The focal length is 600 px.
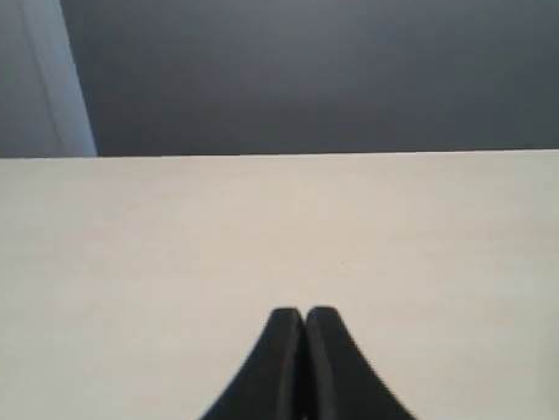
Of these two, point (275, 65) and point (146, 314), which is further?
point (275, 65)

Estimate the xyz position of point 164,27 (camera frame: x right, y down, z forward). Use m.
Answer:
(-0.173, -0.275, 0.907)

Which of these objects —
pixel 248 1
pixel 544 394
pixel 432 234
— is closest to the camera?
pixel 544 394

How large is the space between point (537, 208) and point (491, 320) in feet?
0.622

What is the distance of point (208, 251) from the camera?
57.1 cm

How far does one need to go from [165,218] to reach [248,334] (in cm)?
20.0

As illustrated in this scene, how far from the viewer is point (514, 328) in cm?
46.4

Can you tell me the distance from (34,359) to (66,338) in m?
0.027

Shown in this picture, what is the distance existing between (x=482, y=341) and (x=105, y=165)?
484 millimetres

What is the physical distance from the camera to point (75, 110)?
93.6 cm

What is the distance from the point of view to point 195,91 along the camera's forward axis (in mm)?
957

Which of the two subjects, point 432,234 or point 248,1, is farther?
point 248,1

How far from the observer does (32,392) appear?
43.4 centimetres

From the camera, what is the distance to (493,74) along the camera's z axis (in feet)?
3.060

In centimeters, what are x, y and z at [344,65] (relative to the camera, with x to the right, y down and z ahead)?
(10.1, -22.5, 93.0)

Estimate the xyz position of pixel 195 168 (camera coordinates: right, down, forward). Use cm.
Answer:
(-10.1, -5.0, 72.2)

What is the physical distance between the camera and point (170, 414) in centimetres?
41.1

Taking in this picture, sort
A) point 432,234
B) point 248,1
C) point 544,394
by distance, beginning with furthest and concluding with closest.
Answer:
point 248,1, point 432,234, point 544,394

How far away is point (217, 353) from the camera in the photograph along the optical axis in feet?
1.500

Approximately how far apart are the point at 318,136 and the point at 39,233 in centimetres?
51.1

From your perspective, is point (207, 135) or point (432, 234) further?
point (207, 135)

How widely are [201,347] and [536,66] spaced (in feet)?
2.389

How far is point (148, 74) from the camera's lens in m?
0.945
